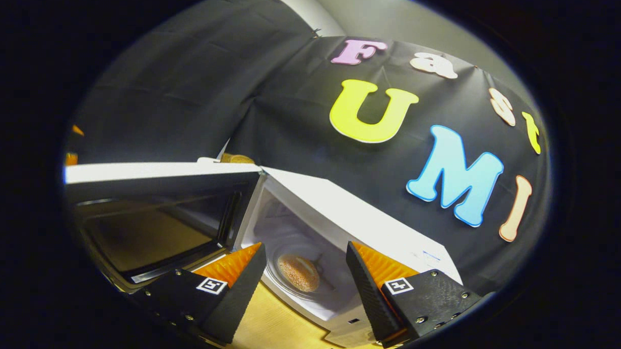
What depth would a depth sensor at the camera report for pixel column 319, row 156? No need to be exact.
694 mm

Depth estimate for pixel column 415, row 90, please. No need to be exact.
542 mm

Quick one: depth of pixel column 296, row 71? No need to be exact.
835 mm

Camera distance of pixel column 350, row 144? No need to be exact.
644 mm

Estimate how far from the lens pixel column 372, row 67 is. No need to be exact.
652 mm

